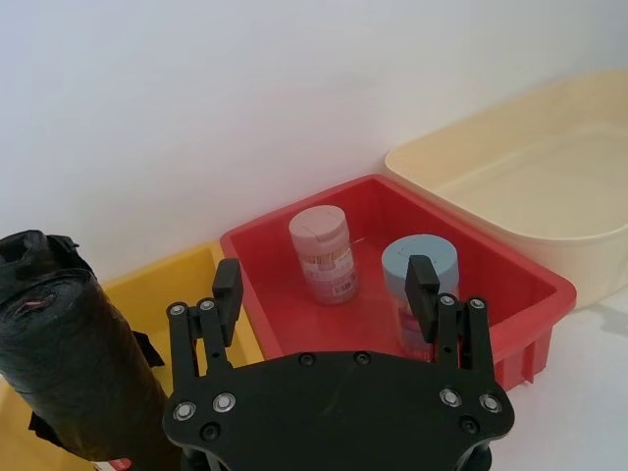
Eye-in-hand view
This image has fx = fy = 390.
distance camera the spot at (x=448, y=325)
Estimated at 14.2 cm.
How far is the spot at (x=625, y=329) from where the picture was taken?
Roughly 28.5 cm.
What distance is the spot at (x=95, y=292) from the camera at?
Around 17.1 cm.
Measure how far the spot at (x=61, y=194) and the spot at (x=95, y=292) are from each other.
My estimate is 19.6 cm.
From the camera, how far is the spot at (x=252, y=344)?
Close to 25.0 cm.
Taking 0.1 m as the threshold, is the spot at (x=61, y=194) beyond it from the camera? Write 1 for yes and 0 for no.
1
